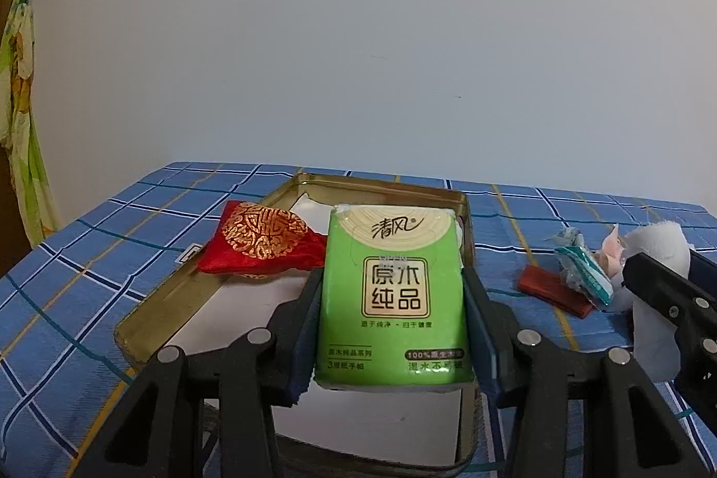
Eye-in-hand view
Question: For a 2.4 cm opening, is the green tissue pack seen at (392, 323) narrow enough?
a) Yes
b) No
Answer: b

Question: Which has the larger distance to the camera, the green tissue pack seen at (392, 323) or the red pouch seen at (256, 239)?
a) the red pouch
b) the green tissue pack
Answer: a

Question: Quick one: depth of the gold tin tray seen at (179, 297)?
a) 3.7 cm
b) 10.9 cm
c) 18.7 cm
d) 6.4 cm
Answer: c

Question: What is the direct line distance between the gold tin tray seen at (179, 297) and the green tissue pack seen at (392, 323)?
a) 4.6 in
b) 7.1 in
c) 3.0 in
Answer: b

